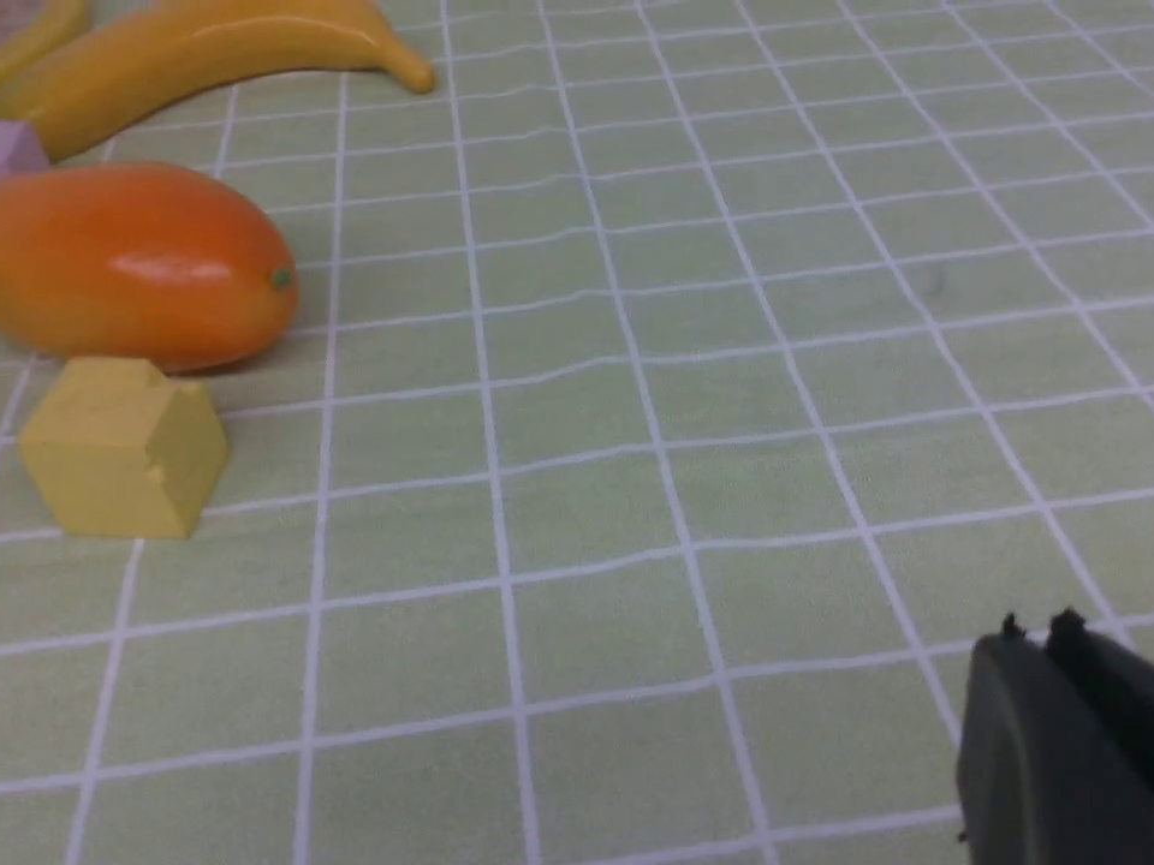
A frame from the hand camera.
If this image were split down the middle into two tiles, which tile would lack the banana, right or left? Right.
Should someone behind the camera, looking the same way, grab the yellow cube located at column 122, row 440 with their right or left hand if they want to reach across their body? Right.
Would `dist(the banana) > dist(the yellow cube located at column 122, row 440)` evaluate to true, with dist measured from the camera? Yes.
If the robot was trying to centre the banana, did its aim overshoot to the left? No.
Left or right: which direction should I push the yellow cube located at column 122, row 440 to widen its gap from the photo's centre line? Left.
